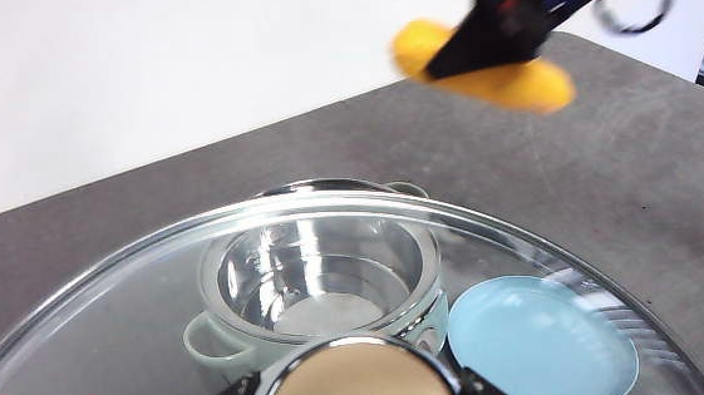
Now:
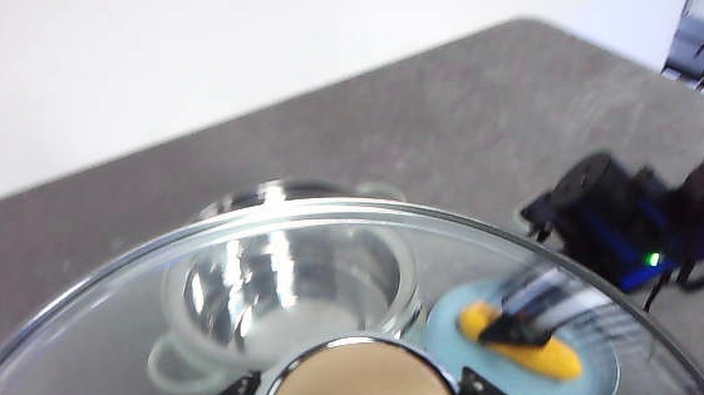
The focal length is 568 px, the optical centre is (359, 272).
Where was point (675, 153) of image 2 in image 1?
[703, 159]
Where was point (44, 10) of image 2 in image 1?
[94, 21]
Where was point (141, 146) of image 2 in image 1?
[179, 151]
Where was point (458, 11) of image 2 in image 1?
hidden
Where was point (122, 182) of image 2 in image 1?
[161, 184]
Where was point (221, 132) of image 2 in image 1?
[255, 138]
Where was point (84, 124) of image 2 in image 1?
[128, 129]
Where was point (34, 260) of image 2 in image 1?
[78, 254]
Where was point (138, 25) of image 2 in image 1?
[180, 36]
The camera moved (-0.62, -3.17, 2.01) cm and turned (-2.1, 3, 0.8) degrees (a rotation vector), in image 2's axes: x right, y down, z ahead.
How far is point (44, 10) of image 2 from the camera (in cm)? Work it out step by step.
Match in image 1: (94, 21)
Lens distortion: small
With the camera's turn undone = (94, 21) rotated by (2.1, -3, -0.8) degrees = (48, -7)
Parallax in y = -7 − 10 = -17 px
Pixels from centre = -7 − 272 = -279 px
Depth = (focal length × move down − pixels from centre × move ahead) ÷ parallax = (568 × (-3.17) − (-279) × 2.01) ÷ (-17) = (-1800.56 − (-560.79)) ÷ (-17) = -1239.77 ÷ (-17) = 72.9 cm
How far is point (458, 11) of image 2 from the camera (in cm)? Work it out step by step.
Match in image 1: hidden, so can't triangulate
Estimated depth ≈ 111.1 cm
